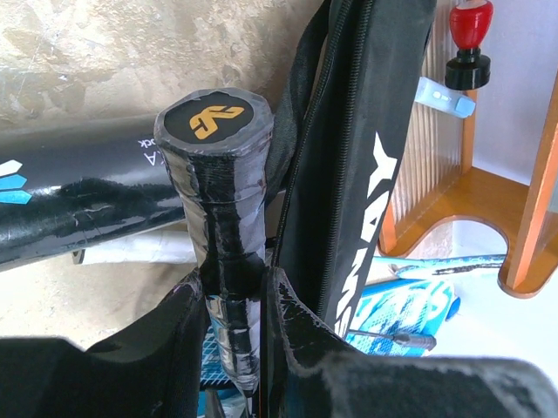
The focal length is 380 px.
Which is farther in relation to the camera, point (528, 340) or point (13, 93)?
point (528, 340)

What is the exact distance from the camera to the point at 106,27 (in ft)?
0.664

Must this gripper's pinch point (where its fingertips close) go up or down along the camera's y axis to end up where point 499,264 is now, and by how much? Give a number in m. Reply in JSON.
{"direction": "down", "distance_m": 0.042}

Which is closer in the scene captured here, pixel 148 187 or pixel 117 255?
pixel 148 187

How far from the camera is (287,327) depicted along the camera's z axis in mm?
87

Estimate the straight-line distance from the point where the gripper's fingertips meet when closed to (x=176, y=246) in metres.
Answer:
0.128

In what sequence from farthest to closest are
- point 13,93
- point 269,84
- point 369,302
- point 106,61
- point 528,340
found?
point 528,340 → point 369,302 → point 269,84 → point 106,61 → point 13,93

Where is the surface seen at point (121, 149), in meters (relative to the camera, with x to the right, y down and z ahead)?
(-0.078, -0.029, 0.181)

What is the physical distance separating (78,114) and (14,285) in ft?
0.380

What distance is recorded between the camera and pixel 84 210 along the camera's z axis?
173 millimetres

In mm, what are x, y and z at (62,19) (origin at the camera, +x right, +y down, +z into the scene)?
(-112, -98, 188)

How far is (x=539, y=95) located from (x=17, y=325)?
21.01 inches

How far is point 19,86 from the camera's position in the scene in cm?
18.8

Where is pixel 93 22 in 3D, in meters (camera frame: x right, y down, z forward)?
(-0.100, -0.101, 0.197)

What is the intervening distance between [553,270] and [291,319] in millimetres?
436

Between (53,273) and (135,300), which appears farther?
(135,300)

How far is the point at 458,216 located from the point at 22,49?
48.9cm

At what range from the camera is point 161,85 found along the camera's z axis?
23.5cm

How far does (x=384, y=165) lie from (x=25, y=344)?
23.8 centimetres

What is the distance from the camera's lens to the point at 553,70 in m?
0.394

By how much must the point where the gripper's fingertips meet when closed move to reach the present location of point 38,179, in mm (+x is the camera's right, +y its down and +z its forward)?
(-90, -39, 10)

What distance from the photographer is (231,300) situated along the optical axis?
133 mm

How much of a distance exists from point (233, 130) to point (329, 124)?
11.3 centimetres

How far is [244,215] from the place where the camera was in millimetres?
110

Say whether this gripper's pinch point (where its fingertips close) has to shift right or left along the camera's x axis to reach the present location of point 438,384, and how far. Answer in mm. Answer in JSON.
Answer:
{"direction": "right", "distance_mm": 28}

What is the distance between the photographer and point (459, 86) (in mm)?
387

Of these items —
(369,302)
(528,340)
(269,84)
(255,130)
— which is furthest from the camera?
(528,340)
